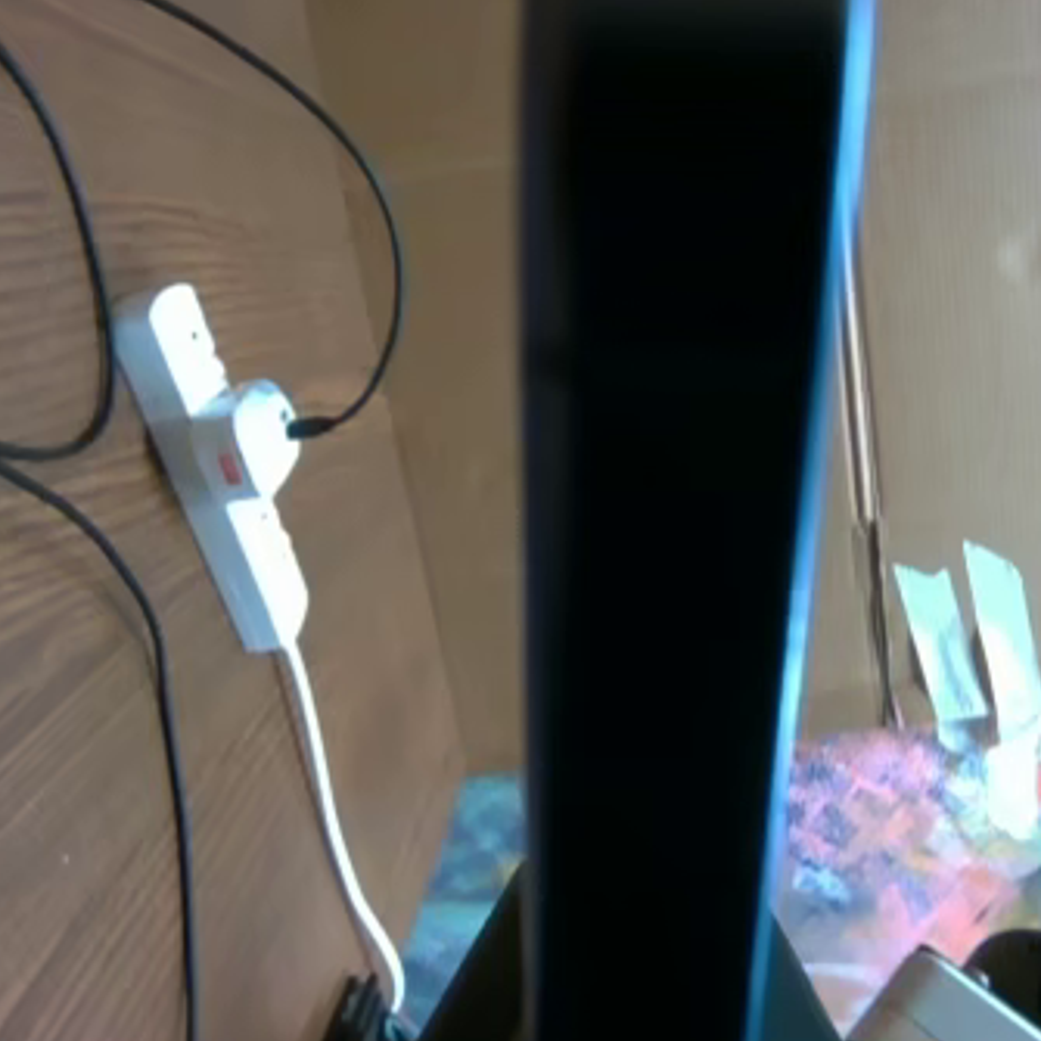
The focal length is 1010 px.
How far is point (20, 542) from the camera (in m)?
0.393
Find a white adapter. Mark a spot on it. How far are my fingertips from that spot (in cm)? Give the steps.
Where the fingertips would meet: at (583, 911), depth ≈ 9.5 cm
White adapter: at (222, 424), depth ≈ 49.4 cm
Forward = object depth − fingertip depth = 49.4 − 9.5 = 39.9 cm
Right of the fingertips ≈ -18.1 cm
Down from the fingertips ≈ -9.8 cm
Straight-line distance = √(forward² + right² + down²) = √(39.9² + (-18.1)² + (-9.8)²) = 44.9 cm
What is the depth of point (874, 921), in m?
1.114
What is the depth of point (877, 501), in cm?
98.3
